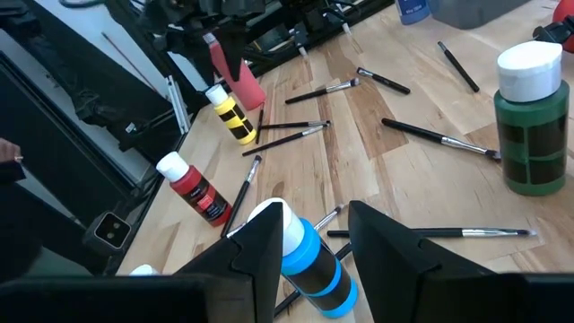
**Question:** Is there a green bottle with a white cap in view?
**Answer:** Yes, there is.

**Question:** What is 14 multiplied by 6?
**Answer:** 84

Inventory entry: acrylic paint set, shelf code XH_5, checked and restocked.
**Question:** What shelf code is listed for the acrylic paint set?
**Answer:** XH_5

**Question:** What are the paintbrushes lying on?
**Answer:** The paintbrushes are lying on a wooden tabletop.

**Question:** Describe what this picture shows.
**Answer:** Bottles with white caps and many scattered paintbrushes are on a light wooden table, with dark gripper fingers holding or reaching for a blue bottle.

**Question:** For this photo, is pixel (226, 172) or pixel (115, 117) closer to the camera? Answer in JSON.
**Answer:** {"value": "pixel (226, 172)"}

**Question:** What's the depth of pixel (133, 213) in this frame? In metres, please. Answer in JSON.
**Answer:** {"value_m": 0.497}

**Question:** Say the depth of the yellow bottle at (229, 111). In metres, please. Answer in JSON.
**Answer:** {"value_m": 0.438}

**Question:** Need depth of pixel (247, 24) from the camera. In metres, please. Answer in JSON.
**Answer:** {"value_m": 0.449}

